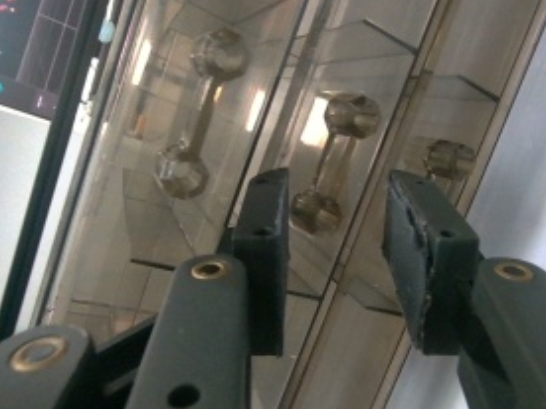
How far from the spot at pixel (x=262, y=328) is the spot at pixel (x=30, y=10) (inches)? Roughly 51in in a straight line.
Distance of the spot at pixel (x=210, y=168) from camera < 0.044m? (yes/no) No
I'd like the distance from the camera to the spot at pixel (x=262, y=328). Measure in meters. I'd estimate 0.08m.
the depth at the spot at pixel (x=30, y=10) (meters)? It's 1.12m away.
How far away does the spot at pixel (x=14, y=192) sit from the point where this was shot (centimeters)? Close to 111cm.
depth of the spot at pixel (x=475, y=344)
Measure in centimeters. Depth: 7cm.
